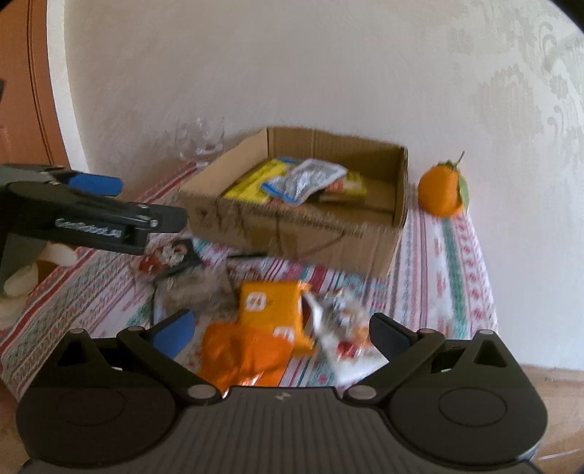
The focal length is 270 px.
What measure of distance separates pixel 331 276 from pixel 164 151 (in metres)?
0.558

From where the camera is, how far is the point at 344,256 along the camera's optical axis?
26.5 cm

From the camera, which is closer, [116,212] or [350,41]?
[116,212]

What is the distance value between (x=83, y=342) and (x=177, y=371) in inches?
1.43

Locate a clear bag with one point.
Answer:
(197, 292)

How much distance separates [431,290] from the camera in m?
0.266

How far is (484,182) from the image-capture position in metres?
0.383

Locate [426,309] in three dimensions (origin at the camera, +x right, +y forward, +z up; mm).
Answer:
(149, 247, -61)

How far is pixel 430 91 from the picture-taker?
13.30 inches

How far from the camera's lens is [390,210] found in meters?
0.350

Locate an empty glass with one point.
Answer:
(203,140)

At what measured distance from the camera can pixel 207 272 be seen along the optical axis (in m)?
0.297

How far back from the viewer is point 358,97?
393 mm

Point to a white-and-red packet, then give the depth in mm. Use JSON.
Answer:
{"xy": [343, 328], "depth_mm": 217}

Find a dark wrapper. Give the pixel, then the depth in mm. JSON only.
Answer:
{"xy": [168, 255], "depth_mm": 295}

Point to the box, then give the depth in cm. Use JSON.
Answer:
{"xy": [292, 237], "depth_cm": 27.4}

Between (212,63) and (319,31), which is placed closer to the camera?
(319,31)

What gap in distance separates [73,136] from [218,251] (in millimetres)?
829

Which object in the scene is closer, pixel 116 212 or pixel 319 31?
pixel 116 212

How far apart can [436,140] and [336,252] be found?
306 millimetres

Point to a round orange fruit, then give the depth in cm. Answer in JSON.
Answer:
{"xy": [440, 191], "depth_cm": 34.8}

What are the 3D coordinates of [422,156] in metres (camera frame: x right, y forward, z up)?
(0.246, 0.411, 0.163)

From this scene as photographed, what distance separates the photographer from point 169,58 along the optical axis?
450mm
